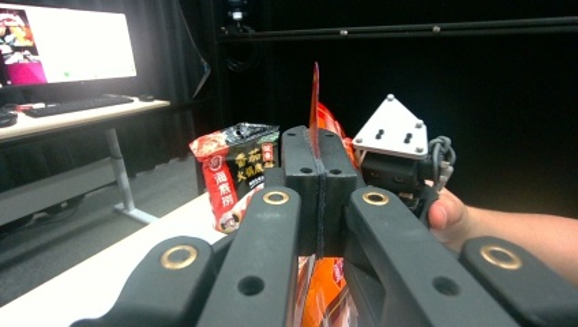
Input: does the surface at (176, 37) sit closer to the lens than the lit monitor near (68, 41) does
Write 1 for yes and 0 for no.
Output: 0
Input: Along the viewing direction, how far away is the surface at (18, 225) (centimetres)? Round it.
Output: Around 178cm
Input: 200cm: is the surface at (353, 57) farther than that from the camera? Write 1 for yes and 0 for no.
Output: 0
